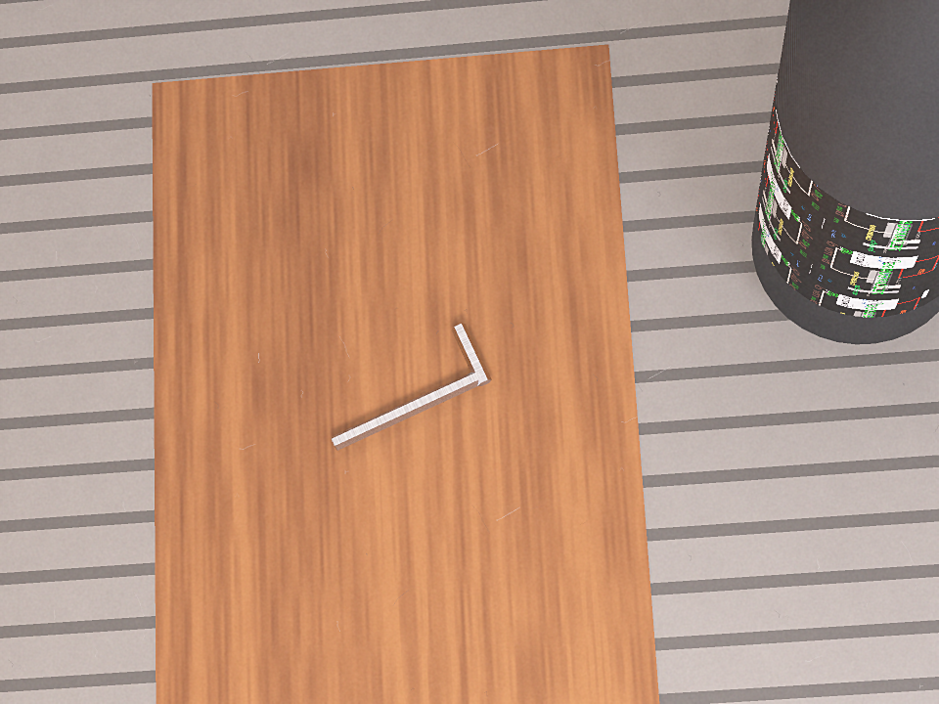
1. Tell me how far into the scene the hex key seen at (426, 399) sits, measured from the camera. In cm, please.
78.4cm
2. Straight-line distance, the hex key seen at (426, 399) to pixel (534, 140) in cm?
12.4cm
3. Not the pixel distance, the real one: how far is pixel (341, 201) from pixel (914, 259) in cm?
25.9cm
